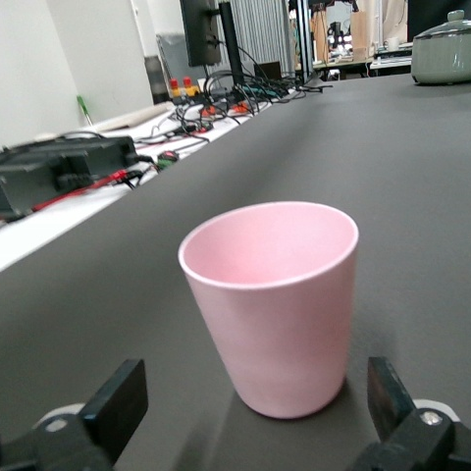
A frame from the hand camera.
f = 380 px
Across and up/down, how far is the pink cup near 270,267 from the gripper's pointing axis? 0.4 centimeters right and 4.4 centimeters up
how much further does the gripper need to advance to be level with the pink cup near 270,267 4.2 centimeters
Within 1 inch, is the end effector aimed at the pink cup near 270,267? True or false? false
